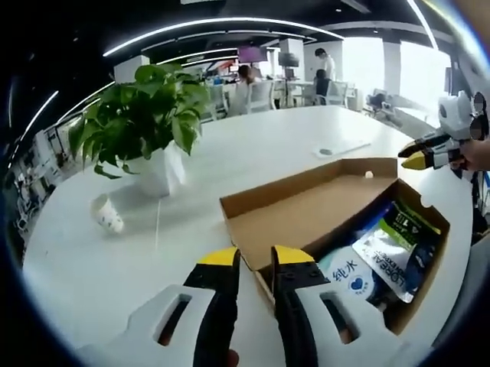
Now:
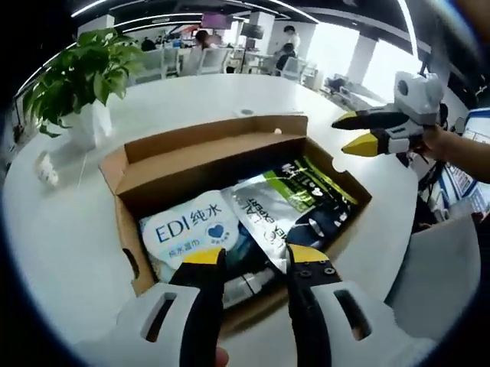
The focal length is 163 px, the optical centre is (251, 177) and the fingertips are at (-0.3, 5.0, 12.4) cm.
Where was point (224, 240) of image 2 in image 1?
[365, 290]
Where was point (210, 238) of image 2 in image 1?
[353, 291]
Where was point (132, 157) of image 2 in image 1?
[231, 212]
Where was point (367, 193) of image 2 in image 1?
[446, 221]
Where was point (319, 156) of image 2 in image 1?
[410, 196]
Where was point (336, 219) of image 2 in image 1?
[430, 251]
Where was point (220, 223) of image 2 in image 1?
[359, 276]
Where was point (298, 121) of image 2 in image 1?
[388, 163]
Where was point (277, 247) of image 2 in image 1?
[400, 284]
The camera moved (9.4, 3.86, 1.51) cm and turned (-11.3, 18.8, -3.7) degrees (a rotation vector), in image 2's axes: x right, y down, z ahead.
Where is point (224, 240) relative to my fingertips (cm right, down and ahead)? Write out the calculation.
Same point in image 1: (365, 290)
Lens distortion: too large to triangulate
Depth ≈ 14.5 cm
Right of the camera ≈ -2.6 cm
Down from the camera ≈ 6.0 cm
From the fingertips = (right, down, depth) − fingertips = (-2.6, 6.0, 14.5) − (-0.3, 5.0, 12.4) = (-2.3, 1.0, 2.1) cm
Would the fingertips close on that exact spot? no
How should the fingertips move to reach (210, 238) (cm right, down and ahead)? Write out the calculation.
Same point in image 1: (353, 291)
Lens distortion: too large to triangulate
Depth ≈ 14.4 cm
Right of the camera ≈ -4.0 cm
Down from the camera ≈ 5.9 cm
From the fingertips = (right, down, depth) − fingertips = (-4.0, 5.9, 14.4) − (-0.3, 5.0, 12.4) = (-3.7, 0.9, 2.0) cm
Would the fingertips close on that exact spot? no
